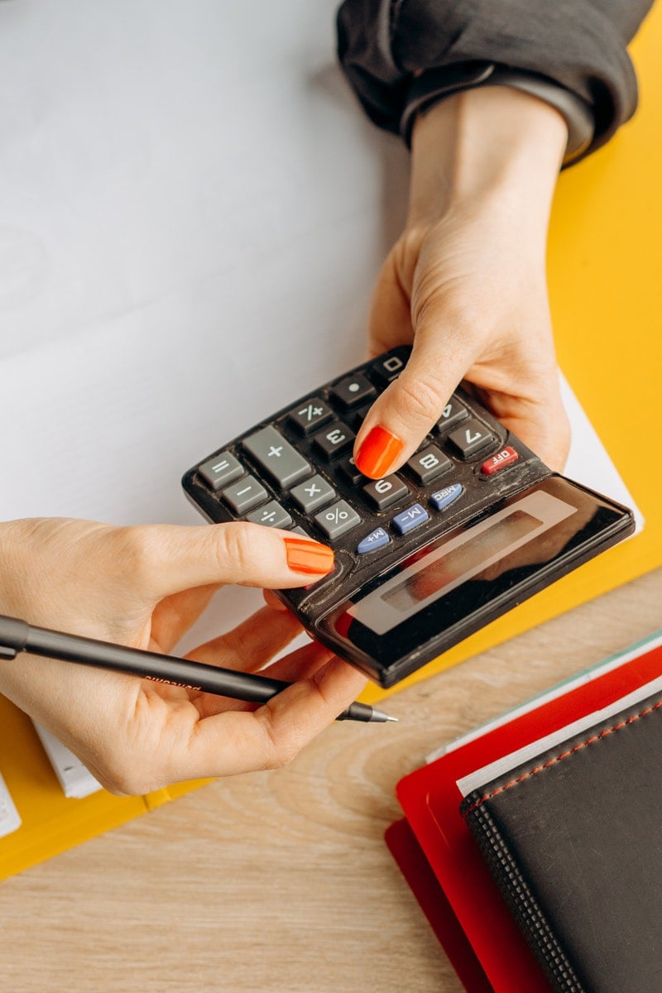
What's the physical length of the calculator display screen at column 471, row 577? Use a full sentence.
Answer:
The span of the calculator display screen at column 471, row 577 along its longest direction is 0.088 m.
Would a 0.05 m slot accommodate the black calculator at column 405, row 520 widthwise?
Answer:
No
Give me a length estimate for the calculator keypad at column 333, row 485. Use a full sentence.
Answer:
The object referred to as the calculator keypad at column 333, row 485 is roughly 0.103 m long.
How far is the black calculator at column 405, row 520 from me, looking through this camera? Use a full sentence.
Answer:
From the look of it, the black calculator at column 405, row 520 is 0.409 m from the camera.
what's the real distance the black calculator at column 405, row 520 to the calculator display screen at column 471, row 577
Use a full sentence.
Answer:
Between the black calculator at column 405, row 520 and the calculator display screen at column 471, row 577, the distance is 0.032 m.
